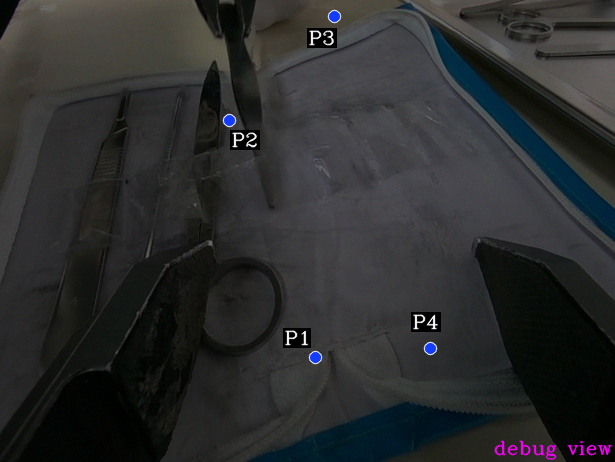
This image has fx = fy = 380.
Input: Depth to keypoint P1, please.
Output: Around 3.4 inches.
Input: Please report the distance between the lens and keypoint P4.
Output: The depth is 3.5 inches.
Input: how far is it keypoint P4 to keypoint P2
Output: They're about 4.1 inches apart.
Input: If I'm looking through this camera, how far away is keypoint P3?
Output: About 8.2 inches.
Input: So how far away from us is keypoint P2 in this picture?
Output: Keypoint P2 sits about 5.6 inches away.
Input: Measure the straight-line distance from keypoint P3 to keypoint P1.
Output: My estimate is 7.5 inches.
